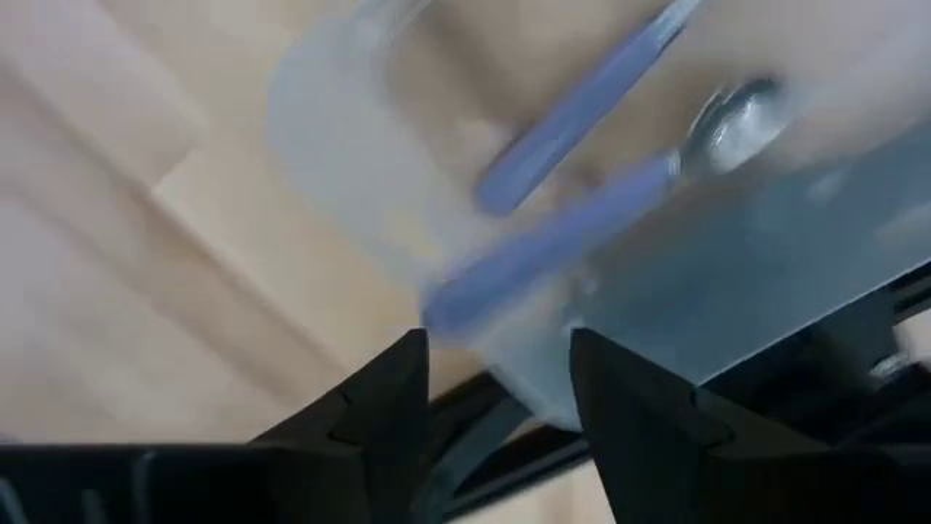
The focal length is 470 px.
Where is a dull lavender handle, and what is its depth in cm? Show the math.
Position in the image: (544, 249)
Edge pixels: (541, 225), (567, 265)
Apparent size = sqrt((567 - 541)**2 + (265 - 225)**2) = 48 px
Physical size ~ 2.1 cm
Depth = focal length * physical size / apparent size = 470 * 2.1 / 48 = 20.6 cm
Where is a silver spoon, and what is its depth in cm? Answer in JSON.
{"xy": [738, 124], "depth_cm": 17.9}
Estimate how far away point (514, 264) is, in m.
0.196
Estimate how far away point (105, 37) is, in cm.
16.3
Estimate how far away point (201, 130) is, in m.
0.180
